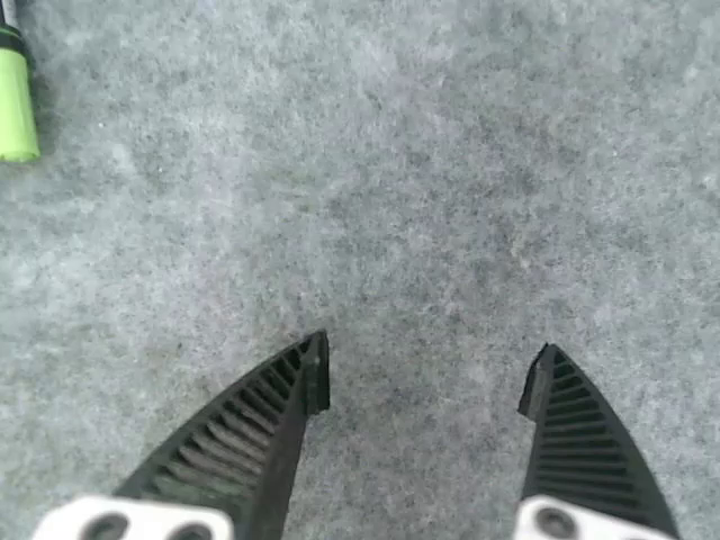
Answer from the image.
1. How far back from the lens is the spot at pixel (545, 512) in inches? Answer in a sentence.
Seen from the camera, the spot at pixel (545, 512) lies at a depth of 2.9 in.
2. How far back from the lens is the spot at pixel (339, 440) in inches? Answer in a sentence.
Seen from the camera, the spot at pixel (339, 440) lies at a depth of 5.2 in.
3. How far back from the lens is the spot at pixel (123, 320) in inches? Answer in a sentence.
Seen from the camera, the spot at pixel (123, 320) lies at a depth of 5.1 in.
4. How far back from the lens is the spot at pixel (529, 249) in inches? Answer in a sentence.
Seen from the camera, the spot at pixel (529, 249) lies at a depth of 5.8 in.
5. How far back from the lens is the spot at pixel (645, 152) in inches? Answer in a sentence.
Seen from the camera, the spot at pixel (645, 152) lies at a depth of 6.1 in.
6. How far back from the lens is the spot at pixel (287, 389) in inches? Answer in a sentence.
Seen from the camera, the spot at pixel (287, 389) lies at a depth of 4.3 in.
7. Judge whether the spot at pixel (262, 119) lies more than 4.3 in away from the camera. (yes/no)
Yes.
8. How much distance lies between the spot at pixel (123, 320) and the spot at pixel (545, 512), point to point in inches? Answer in a sentence.
The 3D distance between the spot at pixel (123, 320) and the spot at pixel (545, 512) comes to 4.2 in.
